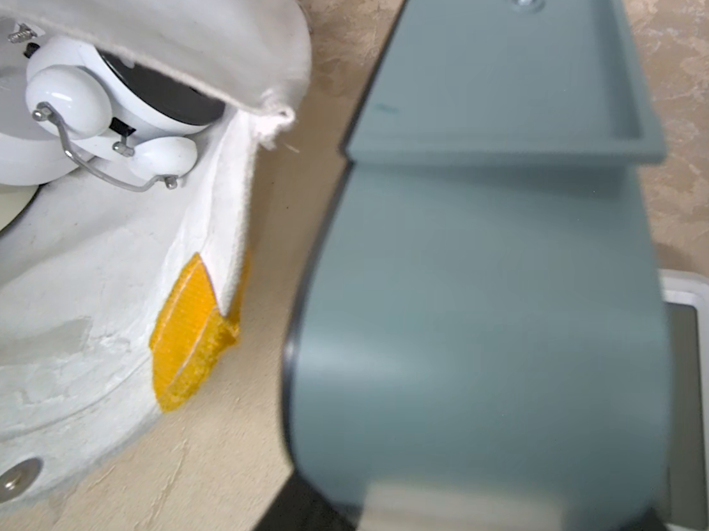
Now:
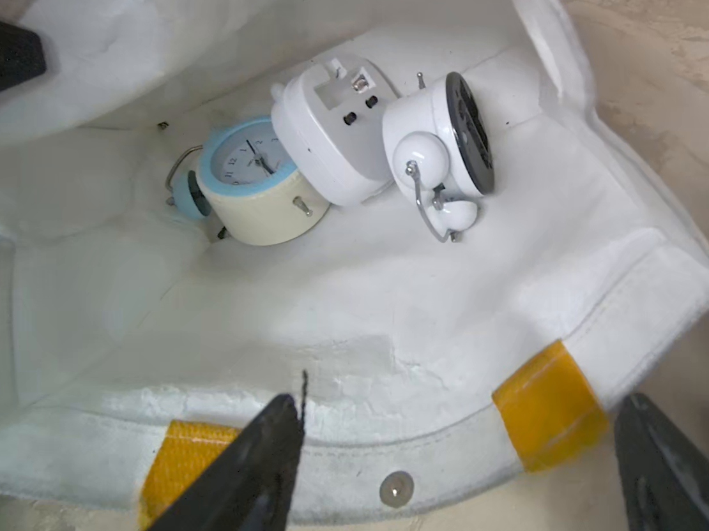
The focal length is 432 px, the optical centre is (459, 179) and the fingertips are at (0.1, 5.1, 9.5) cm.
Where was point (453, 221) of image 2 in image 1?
[157, 164]
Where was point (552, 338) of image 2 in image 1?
[193, 253]
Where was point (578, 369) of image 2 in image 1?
[207, 277]
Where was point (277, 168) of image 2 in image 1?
out of view
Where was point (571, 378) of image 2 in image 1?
[200, 289]
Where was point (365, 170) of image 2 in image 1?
[27, 132]
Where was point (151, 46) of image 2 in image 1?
out of view
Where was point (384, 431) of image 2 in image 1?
[32, 419]
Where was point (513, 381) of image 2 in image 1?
[162, 316]
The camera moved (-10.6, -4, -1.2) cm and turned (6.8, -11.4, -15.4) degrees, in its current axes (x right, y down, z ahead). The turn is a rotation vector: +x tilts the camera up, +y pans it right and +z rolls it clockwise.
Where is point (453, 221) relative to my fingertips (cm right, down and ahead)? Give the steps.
Same point in image 1: (157, 164)
Lens distortion: small
With the camera's turn undone = (157, 164) rotated by (-6.8, 11.4, 15.4) degrees = (278, 153)
Disparity in x = 278 - 453 = -175 px
Pixels from centre = 278 - 459 = -181 px
Depth = (focal length × move right - pixels from centre × move ahead) / disparity = (432 × (-10.6) - (-181) × (-1.2)) / (-175) = (-4579.2 - 217.2) / (-175) = -4796.4 / (-175) = 27.4 cm
Right of the camera ≈ -0.3 cm
Down from the camera ≈ 2.5 cm
From the fingertips = (right, down, depth) - fingertips = (-0.3, 2.5, 27.4) - (0.1, 5.1, 9.5) = (-0.4, -2.6, 17.9) cm
Is that point where the fingertips would close? no
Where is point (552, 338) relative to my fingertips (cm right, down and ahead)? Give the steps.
Same point in image 1: (193, 253)
Lens distortion: small
With the camera's turn undone = (193, 253) rotated by (-6.8, 11.4, 15.4) degrees = (280, 239)
Disparity in x = 280 - 552 = -272 px
Pixels from centre = 280 - 459 = -179 px
Depth = (focal length × move right - pixels from centre × move ahead) / disparity = (432 × (-10.6) - (-179) × (-1.2)) / (-272) = (-4579.2 - 214.8) / (-272) = -4794 / (-272) = 17.6 cm
Right of the camera ≈ 3.8 cm
Down from the camera ≈ 6.1 cm
From the fingertips = (right, down, depth) - fingertips = (3.8, 6.1, 17.6) - (0.1, 5.1, 9.5) = (3.7, 1.0, 8.1) cm
Is that point where the fingertips would close? no
